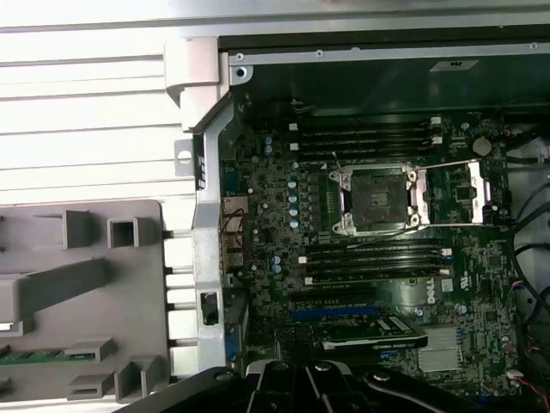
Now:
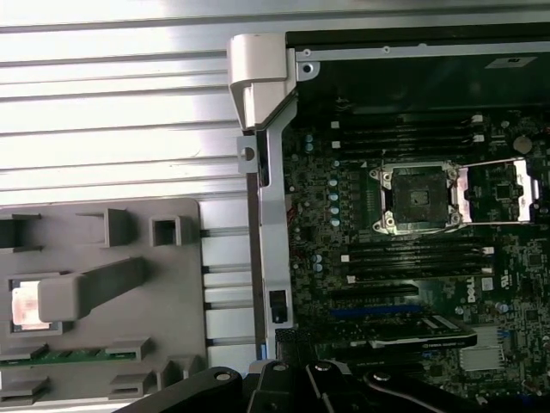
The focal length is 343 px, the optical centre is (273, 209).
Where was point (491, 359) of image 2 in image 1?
[450, 360]
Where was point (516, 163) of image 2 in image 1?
[470, 165]
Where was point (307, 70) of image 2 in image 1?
[240, 74]
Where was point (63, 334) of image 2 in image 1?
[24, 335]
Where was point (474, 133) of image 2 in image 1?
[434, 135]
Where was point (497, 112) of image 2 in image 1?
[457, 114]
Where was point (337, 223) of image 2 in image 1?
[295, 224]
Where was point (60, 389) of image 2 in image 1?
[21, 390]
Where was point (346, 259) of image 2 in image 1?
[304, 260]
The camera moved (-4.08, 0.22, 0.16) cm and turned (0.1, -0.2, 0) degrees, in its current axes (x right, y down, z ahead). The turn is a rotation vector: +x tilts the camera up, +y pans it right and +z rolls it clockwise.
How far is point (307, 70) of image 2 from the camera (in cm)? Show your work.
Match in image 1: (240, 74)
Lens distortion: small
Without the rotation = (240, 74) rotated by (-0.1, 0.2, 0) degrees = (241, 75)
Parallax in x = 241 - 307 = -66 px
Pixels from centre = 241 - 273 = -32 px
Depth = (focal length * move right - pixels from centre * move ahead) / parallax = (343 * (-4.08) - (-32) * 0.16) / (-66) = (-1399.44 - (-5.12)) / (-66) = -1394.32 / (-66) = 21.1 cm
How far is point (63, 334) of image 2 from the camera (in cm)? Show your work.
Match in image 1: (24, 335)
Lens distortion: small
Without the rotation = (24, 335) rotated by (-0.1, 0.2, 0) degrees = (26, 335)
Parallax in x = 26 - 63 = -37 px
Pixels from centre = 26 - 273 = -247 px
Depth = (focal length * move right - pixels from centre * move ahead) / parallax = (343 * (-4.08) - (-247) * 0.16) / (-37) = (-1399.44 - (-39.52)) / (-37) = -1359.92 / (-37) = 36.8 cm
